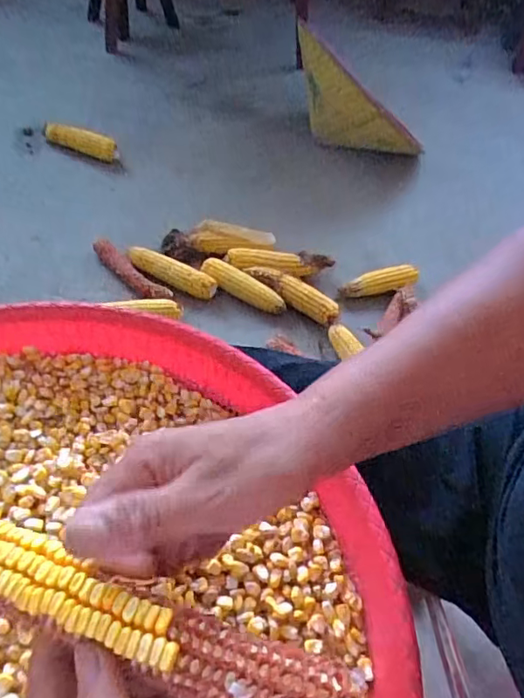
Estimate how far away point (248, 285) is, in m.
1.04
